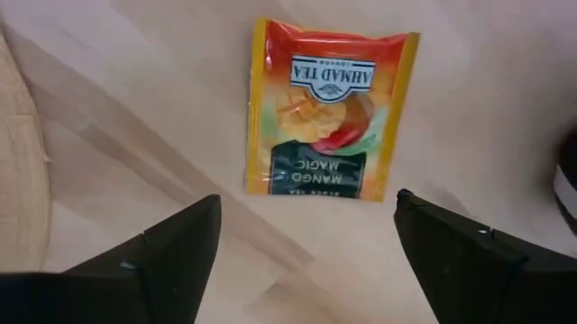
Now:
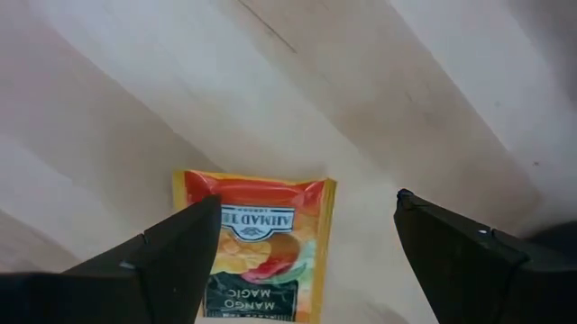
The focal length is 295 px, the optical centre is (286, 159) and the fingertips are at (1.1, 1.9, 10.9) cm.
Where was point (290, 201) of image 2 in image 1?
[373, 54]
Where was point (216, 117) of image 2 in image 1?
out of view
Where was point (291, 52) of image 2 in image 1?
out of view
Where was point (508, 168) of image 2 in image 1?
out of view
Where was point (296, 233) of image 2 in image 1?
[372, 95]
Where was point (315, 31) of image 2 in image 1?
out of view
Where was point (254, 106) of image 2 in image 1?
out of view
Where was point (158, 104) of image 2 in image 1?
out of view
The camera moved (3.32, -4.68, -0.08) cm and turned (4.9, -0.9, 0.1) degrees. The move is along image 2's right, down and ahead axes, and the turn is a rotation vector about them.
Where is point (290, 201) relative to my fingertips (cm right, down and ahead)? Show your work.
Same point in image 1: (373, 54)
Lens distortion: small
With the camera's turn undone = (373, 54) rotated by (-4.9, 0.9, -0.1) degrees = (376, 81)
Parallax in y = 81 - 201 = -120 px
Pixels from centre = 81 - 159 = -78 px
Depth = (focal length * move down - pixels from centre * move ahead) / parallax = (295 * (-4.68) - (-78) * (-0.08)) / (-120) = (-1380.6 - 6.24) / (-120) = -1386.84 / (-120) = 11.6 cm
Right of the camera = (x - centre x) * depth / focal length = (290 - 286) * 11.6 / 295 = 0.2 cm
Down from the camera = (y - centre y) * depth / focal length = (201 - 159) * 11.6 / 295 = 1.7 cm
Offset = (right, down, depth) - fingertips = (0.2, 1.7, 11.6) - (1.1, 1.9, 10.9) = (-0.9, -0.2, 0.7) cm
Between the fingers? maybe
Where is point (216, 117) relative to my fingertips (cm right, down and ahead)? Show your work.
Same point in image 1: out of view, so can't triangulate
Depth ≈ 11.1 cm
Right of the camera = (x - centre x) * depth / focal length = (216 - 286) * 11.1 / 295 = -2.6 cm
Down from the camera = (y - centre y) * depth / focal length = (117 - 159) * 11.1 / 295 = -1.6 cm
Offset = (right, down, depth) - fingertips = (-2.6, -1.6, 11.1) - (1.1, 1.9, 10.9) = (-3.7, -3.5, 0.2) cm
Between the fingers? no
